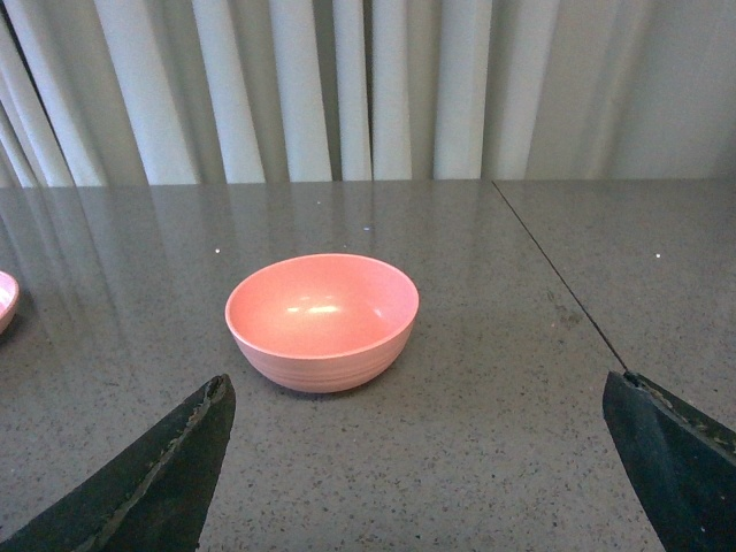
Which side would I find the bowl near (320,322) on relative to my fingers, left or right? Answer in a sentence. To reach the bowl near (320,322), the hand has to go left.
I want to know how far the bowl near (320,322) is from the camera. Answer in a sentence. The bowl near (320,322) lies at roughly 15.0 inches from the camera.
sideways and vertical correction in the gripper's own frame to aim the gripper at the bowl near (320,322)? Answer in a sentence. The in-plane displacement from the gripper axis to the bowl near (320,322) amounts to 1.9 inches to the left and 5.9 inches down.
